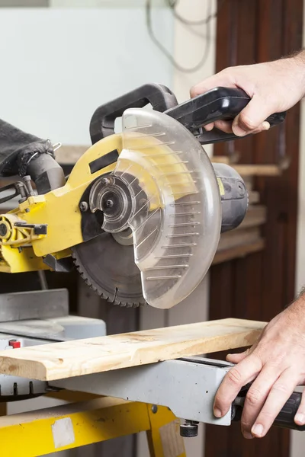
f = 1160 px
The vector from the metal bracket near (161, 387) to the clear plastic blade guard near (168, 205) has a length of 0.23 meters.
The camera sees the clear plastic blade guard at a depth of 1.46 meters.
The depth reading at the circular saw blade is 1.56 meters.
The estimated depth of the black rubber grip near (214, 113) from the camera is 1.48 meters.
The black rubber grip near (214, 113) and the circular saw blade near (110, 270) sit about 0.26 meters from each other.
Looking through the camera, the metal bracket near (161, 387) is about 1.46 meters away.
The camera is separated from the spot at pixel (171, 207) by 1.46 meters.
